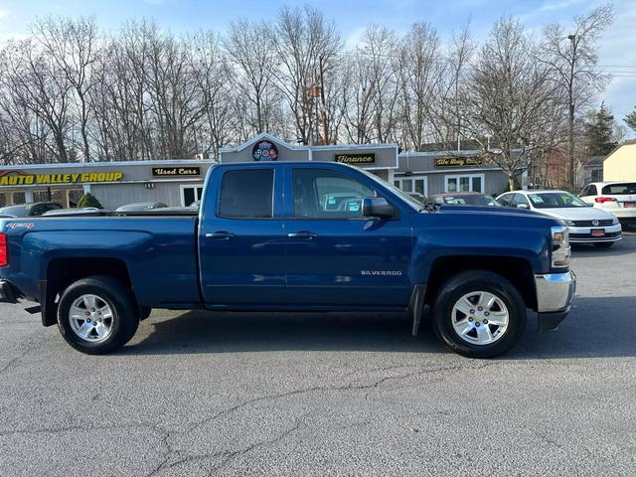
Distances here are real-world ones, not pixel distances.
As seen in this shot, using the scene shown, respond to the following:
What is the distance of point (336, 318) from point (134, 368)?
8.39 feet

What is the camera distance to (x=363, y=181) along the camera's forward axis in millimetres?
4473

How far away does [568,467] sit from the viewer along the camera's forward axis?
8.46ft

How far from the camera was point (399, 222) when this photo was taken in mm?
4293

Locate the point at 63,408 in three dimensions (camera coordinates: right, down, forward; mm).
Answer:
(-2068, 1383, 3480)

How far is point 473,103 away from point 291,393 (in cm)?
2212

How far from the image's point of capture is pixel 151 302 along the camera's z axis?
465 centimetres

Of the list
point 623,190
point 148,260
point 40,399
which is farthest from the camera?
point 623,190

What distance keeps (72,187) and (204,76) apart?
23.1 meters

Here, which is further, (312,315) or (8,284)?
(312,315)

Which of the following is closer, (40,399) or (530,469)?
(530,469)

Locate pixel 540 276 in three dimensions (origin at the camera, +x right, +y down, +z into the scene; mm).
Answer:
(2160, 372, 4172)

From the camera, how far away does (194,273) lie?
452 centimetres

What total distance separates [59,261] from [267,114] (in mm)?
44889

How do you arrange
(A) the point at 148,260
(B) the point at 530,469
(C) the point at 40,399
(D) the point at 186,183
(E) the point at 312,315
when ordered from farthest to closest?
(D) the point at 186,183 → (E) the point at 312,315 → (A) the point at 148,260 → (C) the point at 40,399 → (B) the point at 530,469

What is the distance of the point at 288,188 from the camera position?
4.53 m

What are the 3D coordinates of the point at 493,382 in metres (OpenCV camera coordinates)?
(1.54, 1.26, 3.76)

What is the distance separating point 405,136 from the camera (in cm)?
4634

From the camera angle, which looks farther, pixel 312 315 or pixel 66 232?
pixel 312 315

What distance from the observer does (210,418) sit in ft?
10.7

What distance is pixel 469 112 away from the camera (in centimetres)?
2283

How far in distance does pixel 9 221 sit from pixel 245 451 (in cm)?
387

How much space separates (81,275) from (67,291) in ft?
1.02
